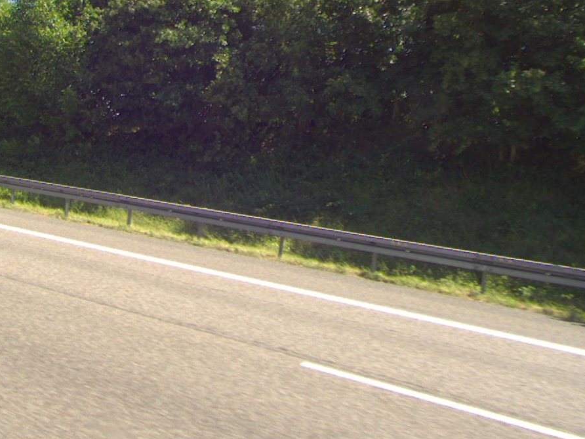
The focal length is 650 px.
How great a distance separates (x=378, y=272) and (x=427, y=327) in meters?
4.92

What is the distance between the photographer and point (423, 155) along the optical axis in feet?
65.5

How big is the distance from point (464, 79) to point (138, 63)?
969cm

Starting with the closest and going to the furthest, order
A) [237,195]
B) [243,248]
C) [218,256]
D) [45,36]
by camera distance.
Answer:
[218,256]
[243,248]
[237,195]
[45,36]

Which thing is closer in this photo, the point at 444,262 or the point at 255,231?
the point at 444,262

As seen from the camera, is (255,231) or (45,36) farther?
(45,36)

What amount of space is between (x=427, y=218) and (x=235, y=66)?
723 cm

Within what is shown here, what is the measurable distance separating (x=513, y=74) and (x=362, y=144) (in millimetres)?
5668

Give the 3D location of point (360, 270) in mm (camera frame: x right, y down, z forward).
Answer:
(1334, 983, 13968)

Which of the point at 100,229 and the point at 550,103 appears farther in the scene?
the point at 550,103

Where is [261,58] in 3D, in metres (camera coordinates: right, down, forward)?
(-0.96, -4.75, 19.85)

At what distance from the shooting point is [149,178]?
20.0 metres

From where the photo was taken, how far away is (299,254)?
15947mm

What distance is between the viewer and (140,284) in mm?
8371

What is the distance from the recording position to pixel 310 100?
18.9 meters

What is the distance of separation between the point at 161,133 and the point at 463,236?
10.0 metres

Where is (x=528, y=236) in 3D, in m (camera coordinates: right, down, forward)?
(5.39, 0.35, 16.58)

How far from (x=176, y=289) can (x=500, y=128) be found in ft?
39.7

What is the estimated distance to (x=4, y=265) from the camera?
809cm

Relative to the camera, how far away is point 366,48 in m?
20.0

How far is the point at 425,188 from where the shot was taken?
18719mm

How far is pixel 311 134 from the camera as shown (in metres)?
22.3

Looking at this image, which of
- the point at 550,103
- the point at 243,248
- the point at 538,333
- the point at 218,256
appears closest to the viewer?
the point at 538,333
